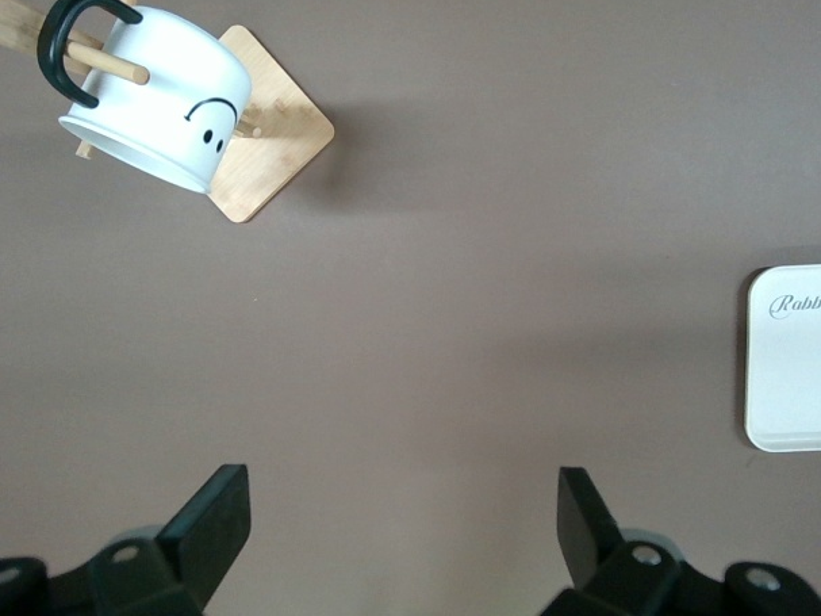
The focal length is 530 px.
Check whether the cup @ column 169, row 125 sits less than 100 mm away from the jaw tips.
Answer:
no
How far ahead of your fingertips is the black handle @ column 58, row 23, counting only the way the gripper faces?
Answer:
0.132 m
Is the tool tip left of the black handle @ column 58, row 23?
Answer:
no
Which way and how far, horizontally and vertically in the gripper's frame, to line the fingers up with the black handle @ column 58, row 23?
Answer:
0.193 m to the left and 0.198 m up
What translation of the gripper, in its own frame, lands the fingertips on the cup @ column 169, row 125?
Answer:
0.153 m to the left, 0.153 m up and 0.166 m forward
